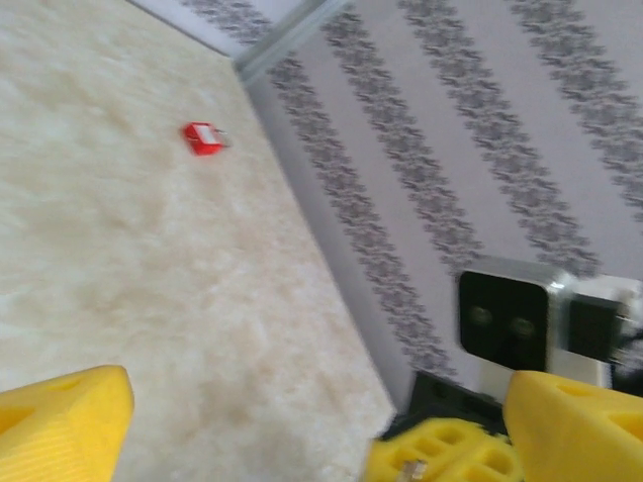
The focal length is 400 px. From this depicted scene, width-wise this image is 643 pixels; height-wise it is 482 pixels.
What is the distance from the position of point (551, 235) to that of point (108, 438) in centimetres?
66.0

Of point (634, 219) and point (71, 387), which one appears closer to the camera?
point (71, 387)

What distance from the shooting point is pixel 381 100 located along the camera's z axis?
0.701 meters

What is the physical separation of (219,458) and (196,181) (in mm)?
309

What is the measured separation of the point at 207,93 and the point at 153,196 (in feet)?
0.903

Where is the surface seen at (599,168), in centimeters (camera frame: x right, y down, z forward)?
(40.4, -10.6, 58.0)

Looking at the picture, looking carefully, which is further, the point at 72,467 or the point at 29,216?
the point at 29,216

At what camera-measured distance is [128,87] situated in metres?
0.460

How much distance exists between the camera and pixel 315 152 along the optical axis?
0.757 meters

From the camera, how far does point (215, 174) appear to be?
0.534 m

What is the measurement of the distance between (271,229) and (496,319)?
0.452m

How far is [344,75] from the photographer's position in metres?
0.726

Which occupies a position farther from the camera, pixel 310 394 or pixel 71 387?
pixel 310 394

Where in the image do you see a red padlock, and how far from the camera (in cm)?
(203, 137), 51.0 cm

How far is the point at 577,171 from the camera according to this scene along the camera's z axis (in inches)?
23.24

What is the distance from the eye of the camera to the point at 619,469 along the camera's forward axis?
6.2 centimetres

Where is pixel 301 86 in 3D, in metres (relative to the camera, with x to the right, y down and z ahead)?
(-0.038, -0.296, 0.760)

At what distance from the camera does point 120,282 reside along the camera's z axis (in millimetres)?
333
